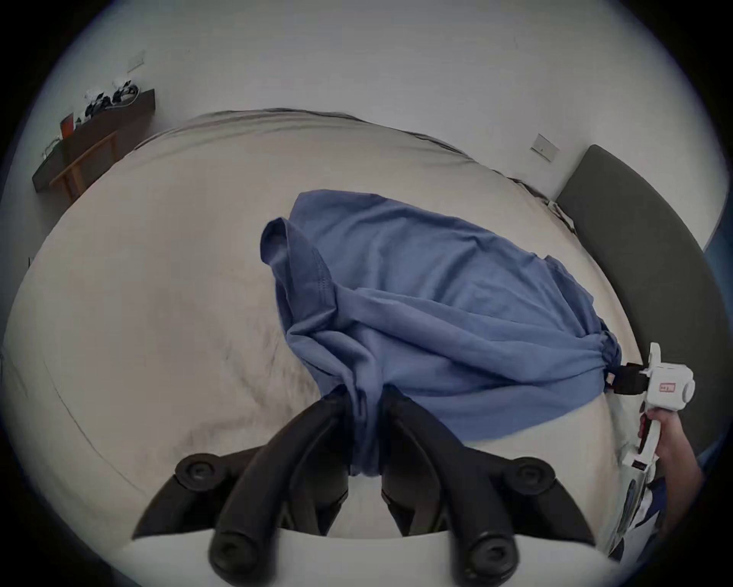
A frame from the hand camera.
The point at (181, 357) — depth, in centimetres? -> 12.9
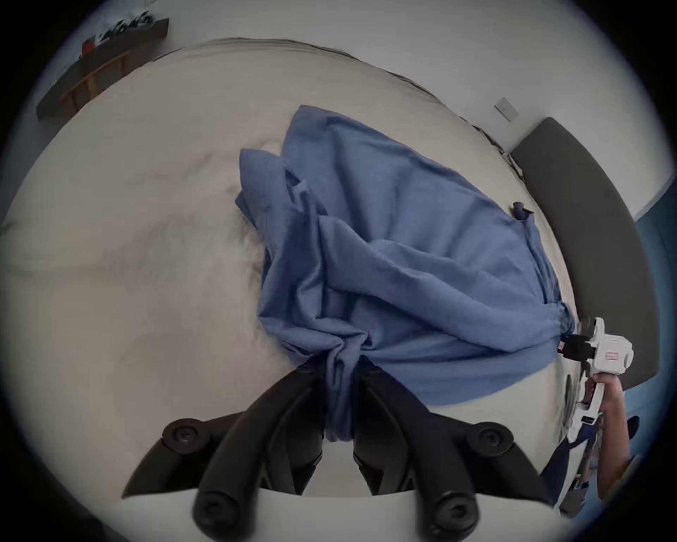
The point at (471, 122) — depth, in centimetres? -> 79.7
